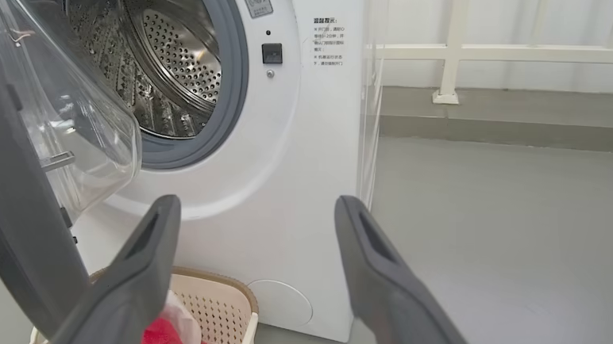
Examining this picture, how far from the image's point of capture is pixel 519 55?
1145 millimetres

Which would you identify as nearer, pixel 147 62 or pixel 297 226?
pixel 297 226

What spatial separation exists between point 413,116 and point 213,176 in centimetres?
81.7

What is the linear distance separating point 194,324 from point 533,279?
588 millimetres

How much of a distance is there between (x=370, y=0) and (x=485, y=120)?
3.013ft

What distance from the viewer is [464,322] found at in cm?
66.7

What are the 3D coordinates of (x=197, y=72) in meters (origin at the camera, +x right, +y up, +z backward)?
(-0.228, 0.208, -0.780)

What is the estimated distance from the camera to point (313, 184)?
466mm

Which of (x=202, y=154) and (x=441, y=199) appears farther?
(x=441, y=199)

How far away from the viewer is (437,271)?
0.773 m

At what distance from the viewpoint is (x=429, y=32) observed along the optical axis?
1.220 metres

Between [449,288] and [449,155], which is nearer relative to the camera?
[449,288]

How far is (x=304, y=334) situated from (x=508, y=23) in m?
1.049

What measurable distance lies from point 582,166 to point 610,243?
0.982ft

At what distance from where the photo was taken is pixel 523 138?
46.49 inches

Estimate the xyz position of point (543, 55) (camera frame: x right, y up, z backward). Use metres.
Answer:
(0.636, 0.318, -1.136)

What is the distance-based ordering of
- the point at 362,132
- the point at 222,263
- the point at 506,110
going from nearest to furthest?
the point at 362,132 → the point at 222,263 → the point at 506,110

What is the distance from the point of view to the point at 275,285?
57.0 cm

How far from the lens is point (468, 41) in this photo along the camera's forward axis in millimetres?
1224

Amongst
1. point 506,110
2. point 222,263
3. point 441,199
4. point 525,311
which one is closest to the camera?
point 222,263

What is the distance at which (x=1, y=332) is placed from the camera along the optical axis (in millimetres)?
631

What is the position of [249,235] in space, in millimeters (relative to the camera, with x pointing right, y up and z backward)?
(-79, -87, -533)

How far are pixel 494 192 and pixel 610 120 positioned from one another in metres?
0.447
